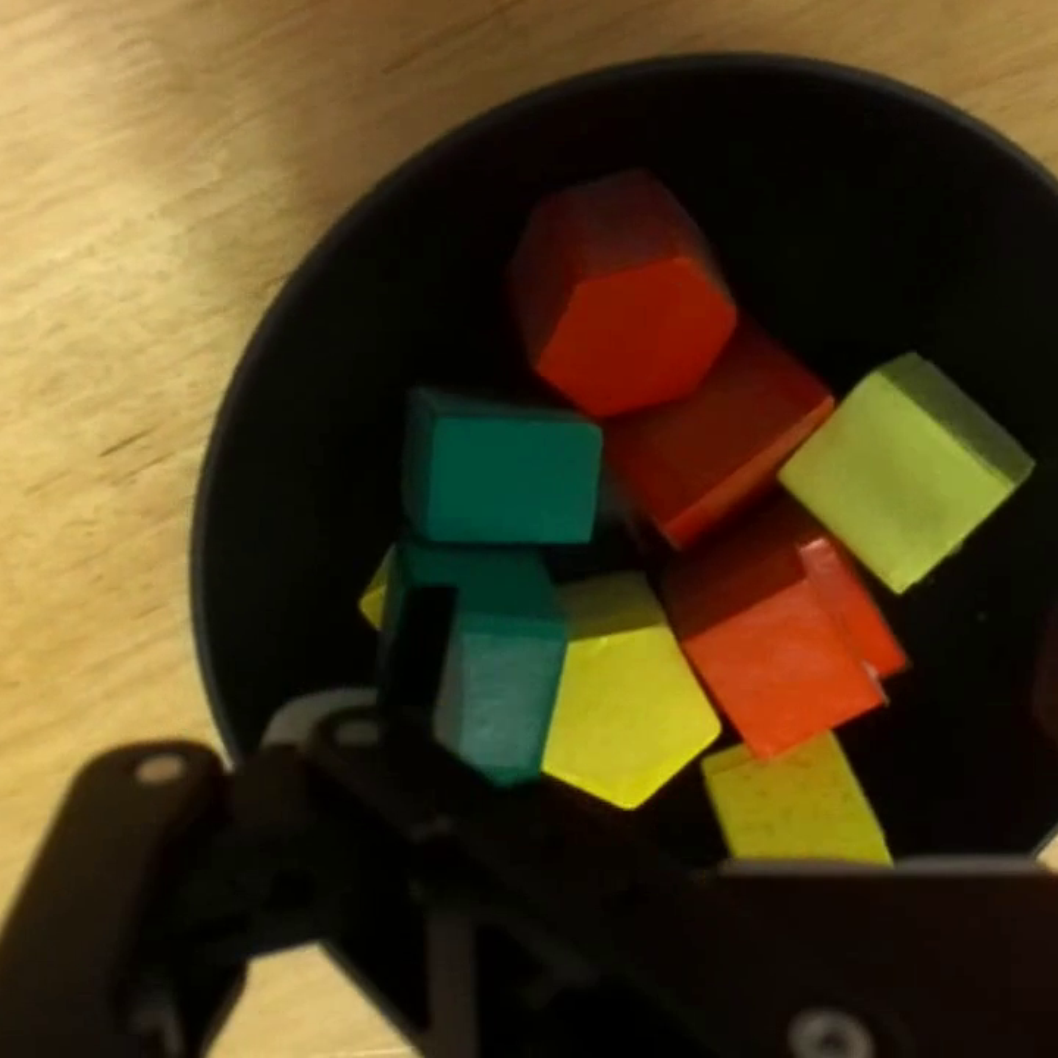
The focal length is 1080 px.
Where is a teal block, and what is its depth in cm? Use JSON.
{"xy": [509, 641], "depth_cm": 18.0}
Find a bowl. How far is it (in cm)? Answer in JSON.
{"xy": [900, 237], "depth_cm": 20.7}
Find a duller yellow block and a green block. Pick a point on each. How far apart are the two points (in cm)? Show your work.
Duller yellow block: at (795, 813), depth ≈ 22.2 cm
Green block: at (501, 460), depth ≈ 19.4 cm
Difference in the image plane ≈ 9.2 cm
Depth difference = 22.2 - 19.4 = 2.8 cm
Straight-line distance = √(difference in the image plane² + depth difference²) = √(9.2² + 2.8²) = 9.6 cm
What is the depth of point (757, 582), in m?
0.209
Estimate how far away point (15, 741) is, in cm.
24.4
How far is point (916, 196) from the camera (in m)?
0.193
